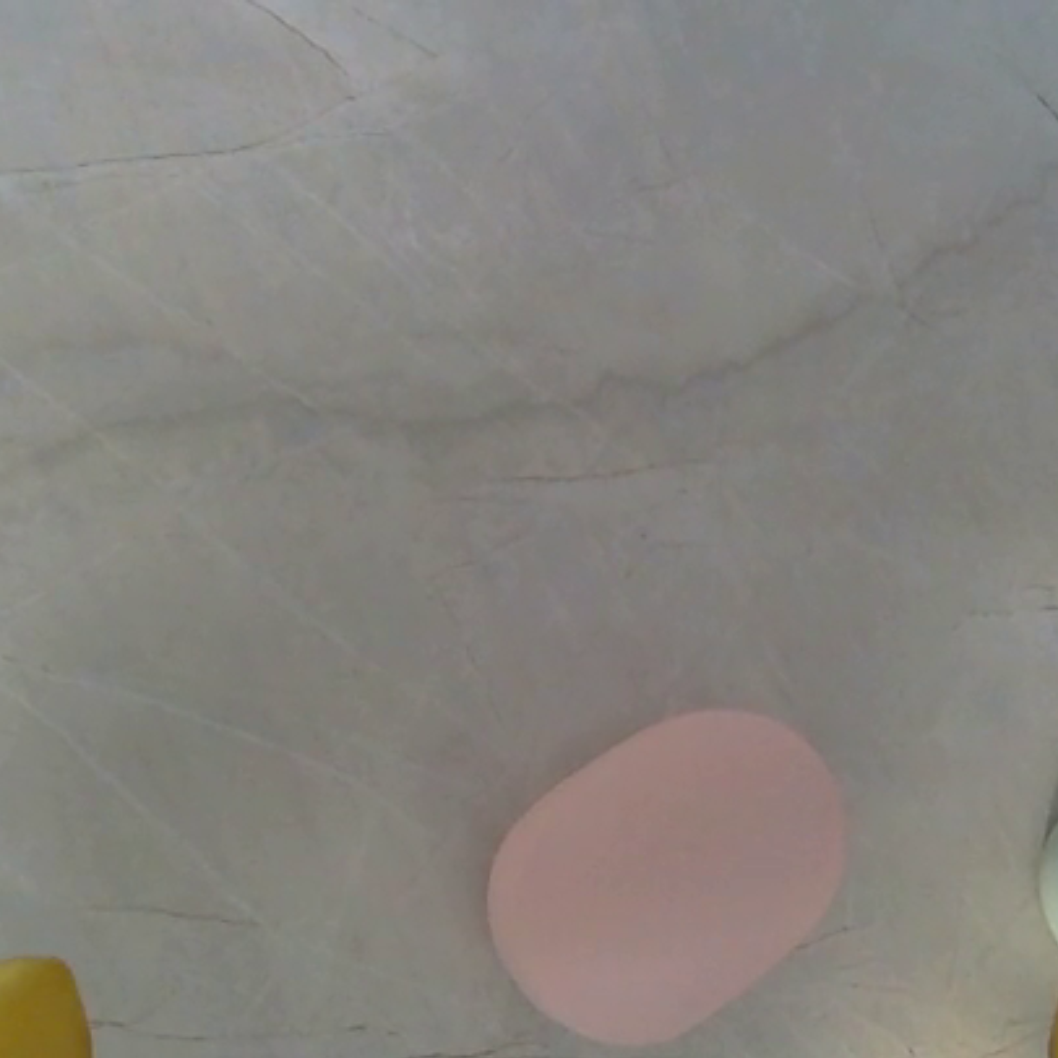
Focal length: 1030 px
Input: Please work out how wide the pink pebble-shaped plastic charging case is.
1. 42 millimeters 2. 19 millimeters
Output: 1
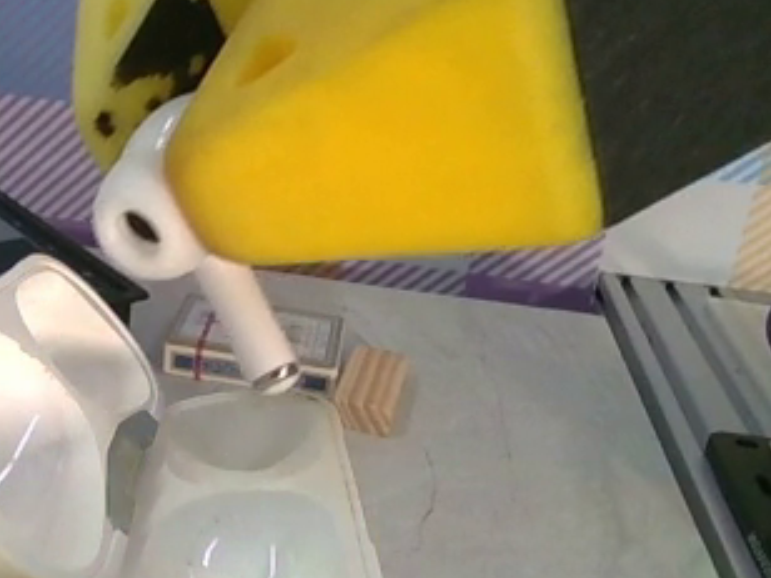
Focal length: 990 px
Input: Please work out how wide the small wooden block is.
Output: 30 millimeters.
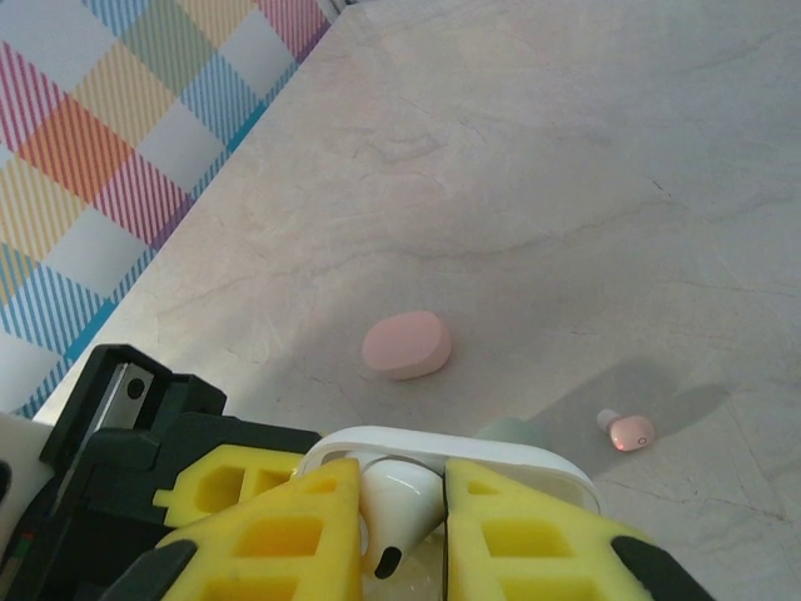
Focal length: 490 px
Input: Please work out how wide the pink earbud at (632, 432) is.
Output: 16 millimeters.
